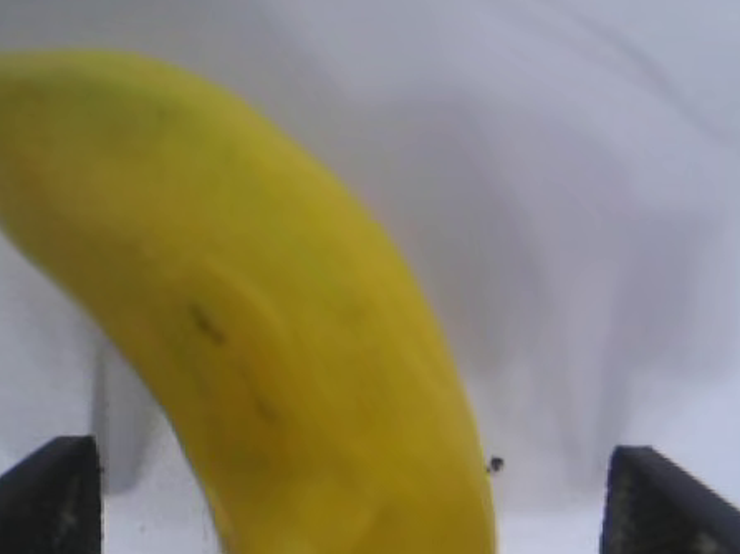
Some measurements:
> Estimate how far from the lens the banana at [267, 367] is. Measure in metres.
0.098 metres
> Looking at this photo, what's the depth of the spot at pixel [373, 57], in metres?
0.124 metres
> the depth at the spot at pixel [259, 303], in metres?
0.098 metres
